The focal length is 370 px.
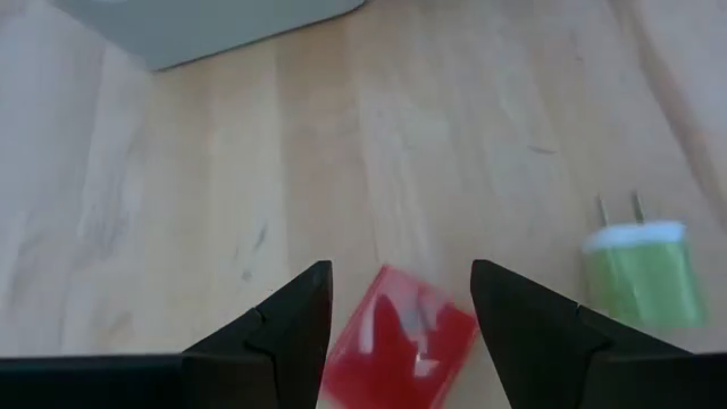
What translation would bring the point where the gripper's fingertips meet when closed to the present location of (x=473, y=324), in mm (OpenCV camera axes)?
(28, 23, 23)

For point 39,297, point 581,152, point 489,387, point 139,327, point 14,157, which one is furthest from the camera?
point 14,157

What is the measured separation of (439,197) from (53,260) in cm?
23.6

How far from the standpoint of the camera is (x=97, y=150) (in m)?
0.247

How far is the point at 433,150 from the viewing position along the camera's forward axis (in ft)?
0.613

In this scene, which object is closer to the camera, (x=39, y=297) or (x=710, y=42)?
(x=710, y=42)

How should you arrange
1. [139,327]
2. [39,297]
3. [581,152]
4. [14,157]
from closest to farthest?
[581,152] < [139,327] < [39,297] < [14,157]

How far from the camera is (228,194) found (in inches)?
8.23

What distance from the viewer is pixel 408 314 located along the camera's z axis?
0.139 metres

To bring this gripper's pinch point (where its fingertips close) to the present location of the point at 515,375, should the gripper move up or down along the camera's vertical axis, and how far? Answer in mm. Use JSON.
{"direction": "down", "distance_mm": 18}

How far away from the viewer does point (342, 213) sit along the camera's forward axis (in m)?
0.188

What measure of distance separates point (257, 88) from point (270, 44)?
3.3 centimetres

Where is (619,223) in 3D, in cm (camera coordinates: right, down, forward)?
(10.8, 0.6, 15.6)

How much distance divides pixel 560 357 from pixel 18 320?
11.35 inches

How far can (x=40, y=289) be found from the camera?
0.221m

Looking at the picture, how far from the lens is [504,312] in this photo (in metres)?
0.085

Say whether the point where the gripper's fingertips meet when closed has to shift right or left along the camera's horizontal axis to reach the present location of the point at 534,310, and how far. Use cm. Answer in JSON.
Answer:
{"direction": "right", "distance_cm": 2.3}

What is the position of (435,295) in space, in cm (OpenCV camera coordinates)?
(2.6, 3.3, 13.9)

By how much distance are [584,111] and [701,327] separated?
0.331 feet

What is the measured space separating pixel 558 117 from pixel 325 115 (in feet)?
0.397

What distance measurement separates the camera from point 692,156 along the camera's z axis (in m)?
0.157

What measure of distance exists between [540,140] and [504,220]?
0.144 ft

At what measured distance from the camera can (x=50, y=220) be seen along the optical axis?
0.237 metres

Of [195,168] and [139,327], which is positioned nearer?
[139,327]

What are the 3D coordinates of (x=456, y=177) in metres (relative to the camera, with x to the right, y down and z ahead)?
(0.044, -0.015, 0.180)

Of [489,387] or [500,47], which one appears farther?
[500,47]

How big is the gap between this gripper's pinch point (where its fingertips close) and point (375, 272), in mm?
66
